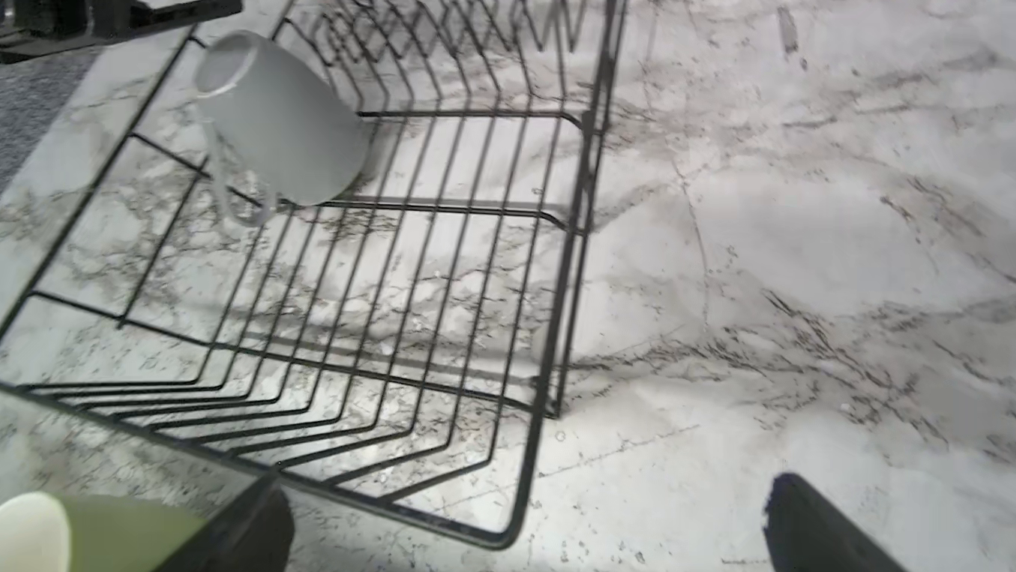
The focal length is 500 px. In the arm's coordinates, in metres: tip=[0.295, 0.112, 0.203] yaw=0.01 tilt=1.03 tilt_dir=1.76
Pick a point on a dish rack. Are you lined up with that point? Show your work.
Dish rack: at (343, 347)
Where the gripper would land if lowered vertically: (638, 537)
Gap right in the picture: about -0.196 m
Gap up in the picture: about 0.109 m
Picture right, in the arm's axes = (cos(yaw), sin(yaw)) = (cos(0.01), sin(0.01)) = (1.000, 0.010)
Picture up, in the arm's axes = (-sin(yaw), cos(yaw)) = (-0.010, 1.000)
Move = gap right * picture right + gap up * picture up = -0.196 * (1.000, 0.010) + 0.109 * (-0.010, 1.000) = (-0.197, 0.107) m
New position = tip + move = (0.295, 0.112) + (-0.197, 0.107) = (0.098, 0.219) m
Length of the move = sqrt((-0.197)^2 + 0.107^2) = 0.224 m
Lined up (within 0.02 m)? 0.224 >= 0.02, so no
